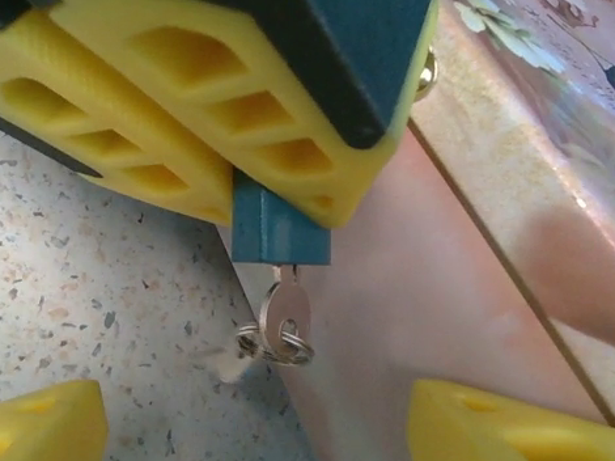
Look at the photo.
Query: Is the pink tin seen at (508, 170) inside 8 centimetres of the manipulator's finger tips? Write 1 for yes and 0 for no.
Result: 1
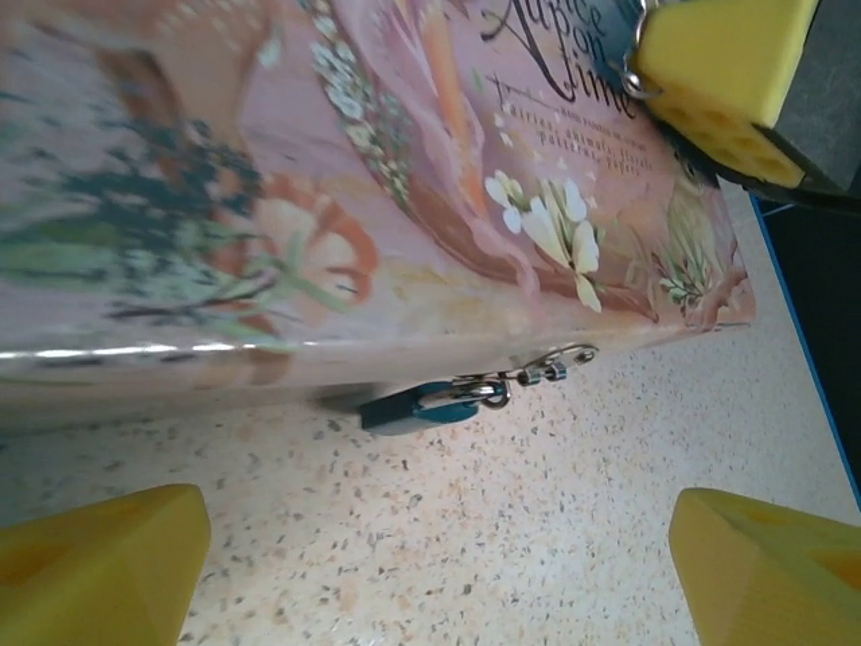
Query: Is the padlock seen at (410, 404) inside 9 centimetres of the manipulator's finger tips? Write 1 for yes and 0 for no.
Result: 1
